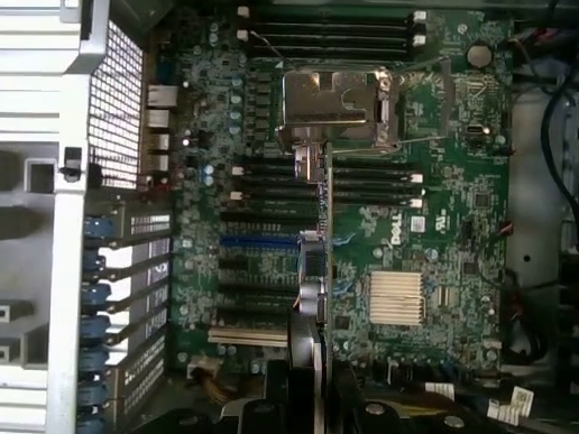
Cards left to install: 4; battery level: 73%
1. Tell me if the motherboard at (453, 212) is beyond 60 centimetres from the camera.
no
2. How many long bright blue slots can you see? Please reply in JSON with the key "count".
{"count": 1}
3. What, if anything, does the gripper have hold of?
It is holding a thin, board-like part seen edge-on, with a shiny metal piece at its far end.
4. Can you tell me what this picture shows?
It looks down into an open computer case with a green Dell motherboard, while a gripper holds a thin part with a shiny metal piece over it.
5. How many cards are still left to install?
There are 4 cards left to install.
